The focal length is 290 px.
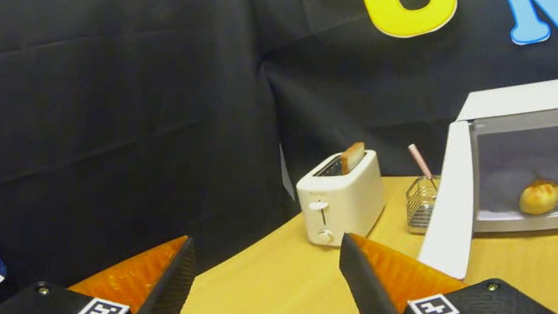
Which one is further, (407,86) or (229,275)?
(407,86)

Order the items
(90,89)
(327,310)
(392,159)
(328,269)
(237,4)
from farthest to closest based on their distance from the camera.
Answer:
(237,4) > (392,159) > (90,89) > (328,269) > (327,310)

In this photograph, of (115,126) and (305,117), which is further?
(305,117)

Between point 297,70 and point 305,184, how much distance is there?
0.626 metres

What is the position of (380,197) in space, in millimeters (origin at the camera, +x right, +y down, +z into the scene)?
(223, 107, 612)

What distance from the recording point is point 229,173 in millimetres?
966

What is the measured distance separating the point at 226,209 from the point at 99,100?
1.850ft

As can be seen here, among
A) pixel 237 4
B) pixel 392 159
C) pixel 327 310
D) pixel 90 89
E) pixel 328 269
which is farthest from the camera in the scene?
pixel 237 4

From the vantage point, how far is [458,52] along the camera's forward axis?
1.993ft

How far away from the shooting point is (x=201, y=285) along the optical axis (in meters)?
0.522

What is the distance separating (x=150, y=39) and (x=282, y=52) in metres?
0.486

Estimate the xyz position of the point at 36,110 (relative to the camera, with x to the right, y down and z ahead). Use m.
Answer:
(-0.647, -0.119, 0.572)

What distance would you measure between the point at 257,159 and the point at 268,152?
0.059 m

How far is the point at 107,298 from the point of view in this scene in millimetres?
81

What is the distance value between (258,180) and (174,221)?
343mm

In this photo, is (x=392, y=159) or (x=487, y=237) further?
(x=392, y=159)

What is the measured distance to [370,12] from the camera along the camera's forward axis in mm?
740

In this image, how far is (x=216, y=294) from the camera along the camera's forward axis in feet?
1.569

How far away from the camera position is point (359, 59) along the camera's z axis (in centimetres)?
82.6

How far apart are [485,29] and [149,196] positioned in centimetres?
106.1

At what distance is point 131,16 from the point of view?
72.1cm

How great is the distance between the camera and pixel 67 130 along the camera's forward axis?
635 millimetres

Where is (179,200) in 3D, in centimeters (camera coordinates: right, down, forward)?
(-30.3, 16.0, 85.7)
